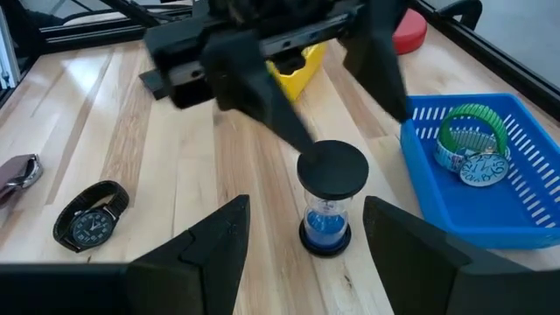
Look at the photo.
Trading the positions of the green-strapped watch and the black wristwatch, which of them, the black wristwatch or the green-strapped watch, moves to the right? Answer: the black wristwatch
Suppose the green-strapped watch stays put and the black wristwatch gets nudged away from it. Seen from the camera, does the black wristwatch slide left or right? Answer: left
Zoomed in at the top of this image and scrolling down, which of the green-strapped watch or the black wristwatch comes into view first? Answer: the green-strapped watch
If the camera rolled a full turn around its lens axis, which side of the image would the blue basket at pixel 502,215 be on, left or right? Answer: right
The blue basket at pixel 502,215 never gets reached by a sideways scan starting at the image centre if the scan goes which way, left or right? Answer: left
